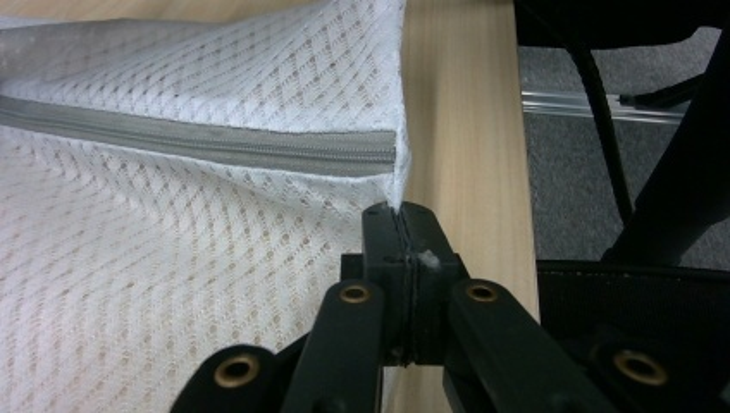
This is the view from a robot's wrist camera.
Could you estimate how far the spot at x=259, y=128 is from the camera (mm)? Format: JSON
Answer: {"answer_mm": 147}
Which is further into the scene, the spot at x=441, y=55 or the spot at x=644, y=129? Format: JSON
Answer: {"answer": "spot at x=644, y=129"}
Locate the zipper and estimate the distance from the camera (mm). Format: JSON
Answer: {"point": [214, 141], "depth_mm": 144}
